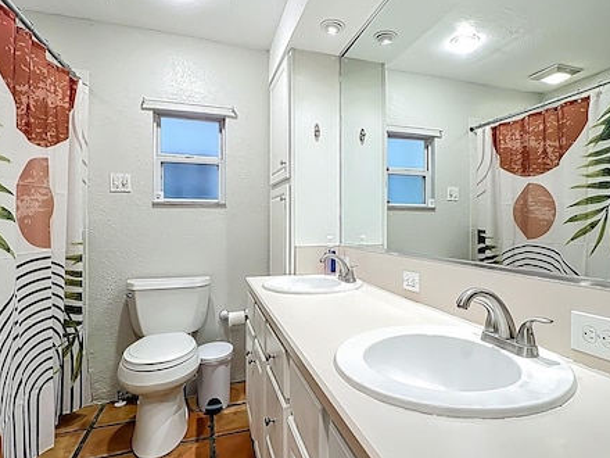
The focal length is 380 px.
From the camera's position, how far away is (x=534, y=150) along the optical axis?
1.00 meters

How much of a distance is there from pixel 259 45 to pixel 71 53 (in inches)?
42.5

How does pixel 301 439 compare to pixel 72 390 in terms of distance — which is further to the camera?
pixel 72 390

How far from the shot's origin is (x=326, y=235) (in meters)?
2.13

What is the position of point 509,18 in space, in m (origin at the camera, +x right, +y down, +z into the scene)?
(0.64, -0.65, 1.11)

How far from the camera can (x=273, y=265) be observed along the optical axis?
2487mm

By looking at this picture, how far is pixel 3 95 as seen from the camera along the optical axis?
1489mm

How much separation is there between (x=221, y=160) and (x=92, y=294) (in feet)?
3.62

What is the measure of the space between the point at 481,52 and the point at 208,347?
2089mm

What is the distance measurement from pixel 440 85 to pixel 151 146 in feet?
5.87

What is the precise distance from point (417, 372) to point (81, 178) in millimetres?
2010

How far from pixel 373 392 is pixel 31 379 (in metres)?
1.67

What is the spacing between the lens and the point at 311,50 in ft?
6.86

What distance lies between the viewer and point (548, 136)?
0.96 metres

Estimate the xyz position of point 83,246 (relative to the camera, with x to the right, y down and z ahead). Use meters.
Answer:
(-1.18, 0.09, 2.23)

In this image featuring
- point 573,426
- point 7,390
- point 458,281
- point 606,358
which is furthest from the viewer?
point 7,390

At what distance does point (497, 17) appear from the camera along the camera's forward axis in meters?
1.15

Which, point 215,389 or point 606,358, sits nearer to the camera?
point 606,358

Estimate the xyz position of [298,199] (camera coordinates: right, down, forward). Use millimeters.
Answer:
(-18, -164, 2085)

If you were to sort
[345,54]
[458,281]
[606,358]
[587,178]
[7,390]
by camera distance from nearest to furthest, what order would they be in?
[606,358]
[587,178]
[458,281]
[7,390]
[345,54]

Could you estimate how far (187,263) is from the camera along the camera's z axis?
2.51 meters

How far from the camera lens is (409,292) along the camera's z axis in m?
1.40

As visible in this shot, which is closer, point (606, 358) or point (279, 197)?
point (606, 358)
